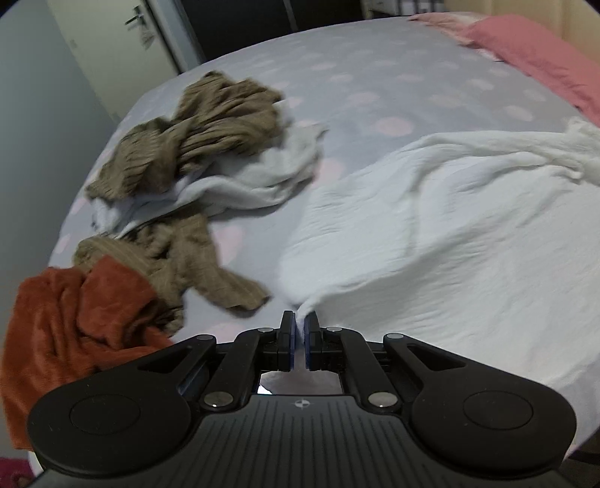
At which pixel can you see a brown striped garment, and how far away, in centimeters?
[210, 127], 34.9 centimeters

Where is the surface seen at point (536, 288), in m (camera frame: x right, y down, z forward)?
(0.264, 0.042, 0.231)

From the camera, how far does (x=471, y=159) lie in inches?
14.48

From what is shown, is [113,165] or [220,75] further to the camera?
[220,75]

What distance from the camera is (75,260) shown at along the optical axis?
40.3 cm

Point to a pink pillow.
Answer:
(532, 60)

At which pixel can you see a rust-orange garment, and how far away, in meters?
(75, 312), 0.265 meters

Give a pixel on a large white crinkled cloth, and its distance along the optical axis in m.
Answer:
(450, 225), 0.306 m

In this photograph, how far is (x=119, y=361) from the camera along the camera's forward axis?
228 mm

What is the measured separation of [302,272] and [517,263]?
25.0cm

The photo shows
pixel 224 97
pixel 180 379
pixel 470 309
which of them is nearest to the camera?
pixel 180 379

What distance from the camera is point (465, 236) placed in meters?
0.288

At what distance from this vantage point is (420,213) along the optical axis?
1.085ft

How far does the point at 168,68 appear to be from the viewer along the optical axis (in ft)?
5.642

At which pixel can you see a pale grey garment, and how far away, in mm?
(262, 180), 368 mm

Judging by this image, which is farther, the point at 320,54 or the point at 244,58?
the point at 244,58

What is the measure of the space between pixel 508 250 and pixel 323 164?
0.294m

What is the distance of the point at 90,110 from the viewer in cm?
159.2

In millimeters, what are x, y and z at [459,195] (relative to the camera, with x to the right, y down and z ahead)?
(214, -75, 333)

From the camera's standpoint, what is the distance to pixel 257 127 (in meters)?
0.365

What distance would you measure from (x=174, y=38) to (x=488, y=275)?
2.485 meters

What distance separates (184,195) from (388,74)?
0.583 metres
